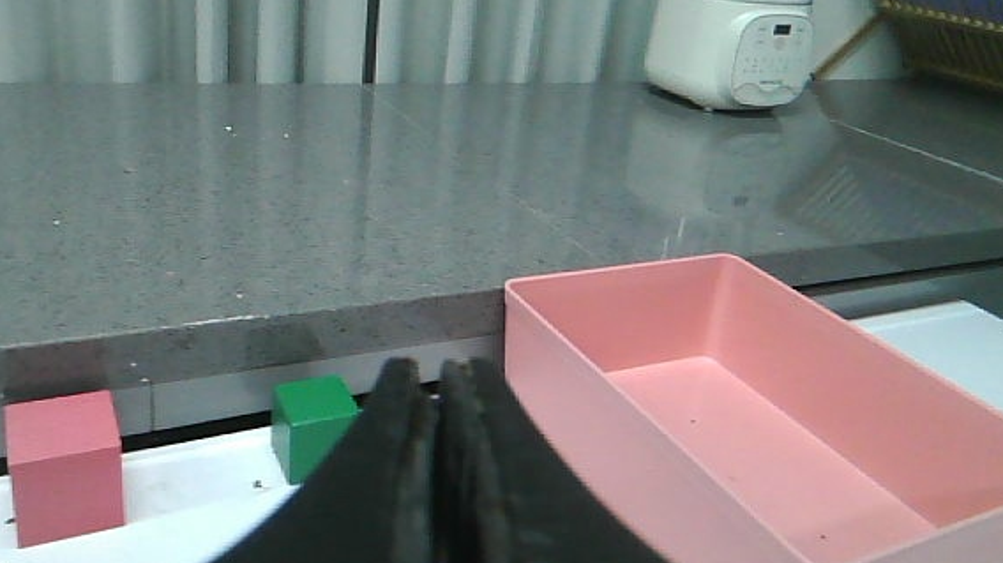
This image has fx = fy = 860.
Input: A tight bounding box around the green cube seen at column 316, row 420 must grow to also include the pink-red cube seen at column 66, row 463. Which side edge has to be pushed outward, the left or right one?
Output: Left.
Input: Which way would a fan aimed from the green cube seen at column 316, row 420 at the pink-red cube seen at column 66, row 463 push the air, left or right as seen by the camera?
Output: Left.
